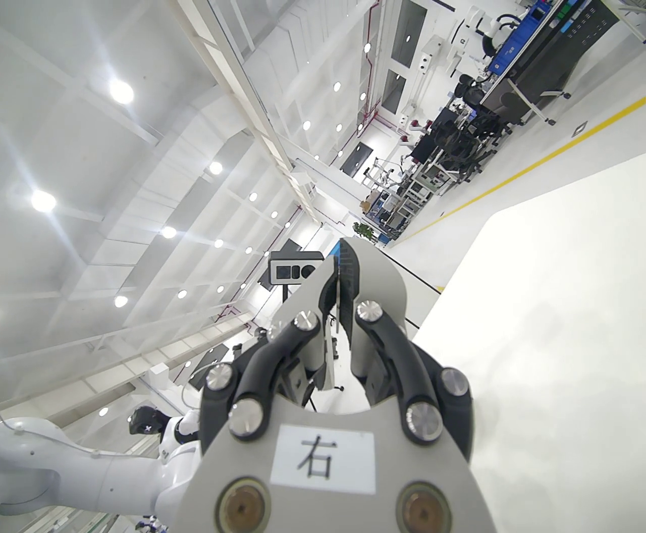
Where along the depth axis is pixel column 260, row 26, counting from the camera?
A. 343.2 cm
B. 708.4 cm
A
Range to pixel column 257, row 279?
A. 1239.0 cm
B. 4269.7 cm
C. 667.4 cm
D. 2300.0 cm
C
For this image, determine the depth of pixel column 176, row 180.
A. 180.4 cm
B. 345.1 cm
B
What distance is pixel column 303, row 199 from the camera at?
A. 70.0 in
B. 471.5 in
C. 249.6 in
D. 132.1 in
C
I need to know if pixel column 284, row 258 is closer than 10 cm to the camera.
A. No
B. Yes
A
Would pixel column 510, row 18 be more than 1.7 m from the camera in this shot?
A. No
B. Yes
B
